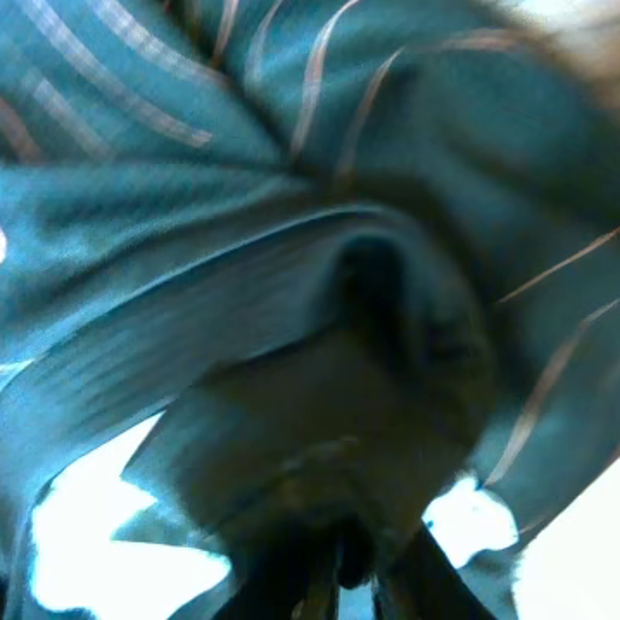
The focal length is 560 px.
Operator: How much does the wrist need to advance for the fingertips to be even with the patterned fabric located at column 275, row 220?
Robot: ~0.03 m.
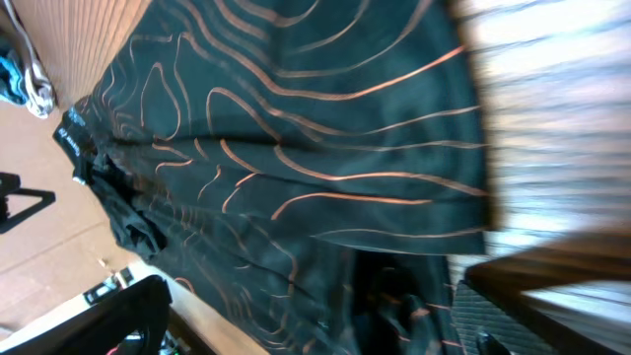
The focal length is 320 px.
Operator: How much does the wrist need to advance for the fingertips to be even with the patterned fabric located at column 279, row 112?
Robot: ~0.05 m.
